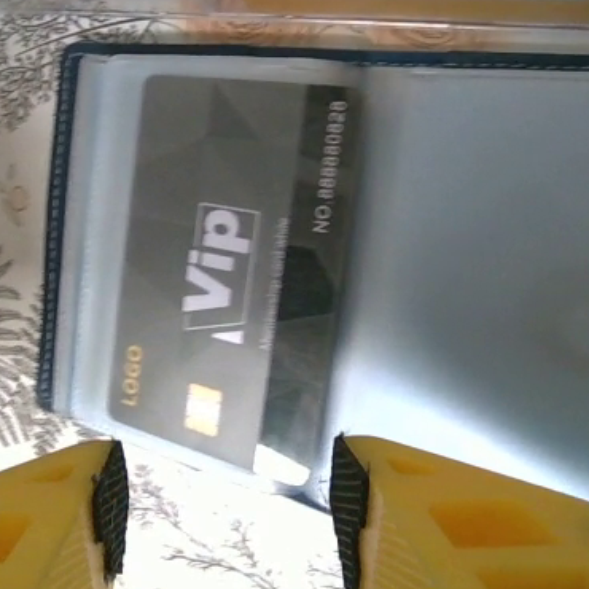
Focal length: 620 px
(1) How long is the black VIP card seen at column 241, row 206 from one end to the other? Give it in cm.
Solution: Approximately 8.7 cm.
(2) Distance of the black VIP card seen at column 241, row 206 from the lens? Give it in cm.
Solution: Approximately 14.0 cm.
